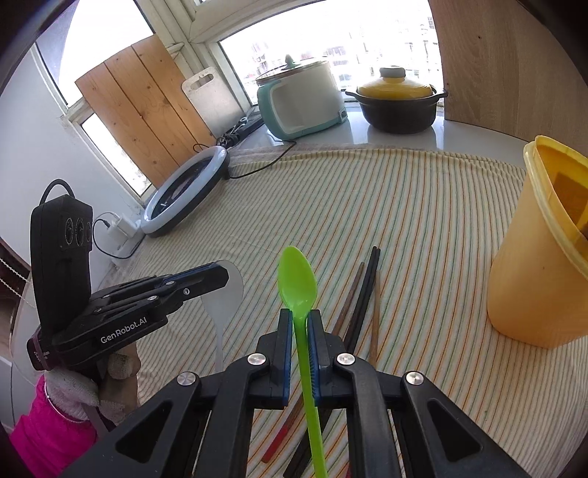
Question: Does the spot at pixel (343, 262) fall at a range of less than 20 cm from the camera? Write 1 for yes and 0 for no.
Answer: 0

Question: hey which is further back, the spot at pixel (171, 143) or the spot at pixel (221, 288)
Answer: the spot at pixel (171, 143)

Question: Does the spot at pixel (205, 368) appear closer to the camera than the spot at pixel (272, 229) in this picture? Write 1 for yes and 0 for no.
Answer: 1

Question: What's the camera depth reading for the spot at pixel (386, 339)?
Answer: 17.8 cm

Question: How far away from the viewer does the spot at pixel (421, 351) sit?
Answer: 15.9 cm

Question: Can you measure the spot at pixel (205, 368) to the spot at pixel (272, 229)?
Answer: 19.5 cm

